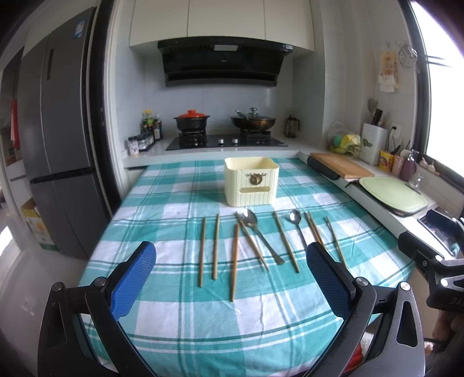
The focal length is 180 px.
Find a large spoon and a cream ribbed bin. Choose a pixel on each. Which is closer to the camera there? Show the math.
Large spoon: at (250, 220), depth: about 48.7 cm
Cream ribbed bin: at (250, 184), depth: about 53.8 cm
Compare the depths: 48.7 < 53.8
Closer to the camera: large spoon
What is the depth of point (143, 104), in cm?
120.1
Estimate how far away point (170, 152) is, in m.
0.948
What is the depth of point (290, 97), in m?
1.386
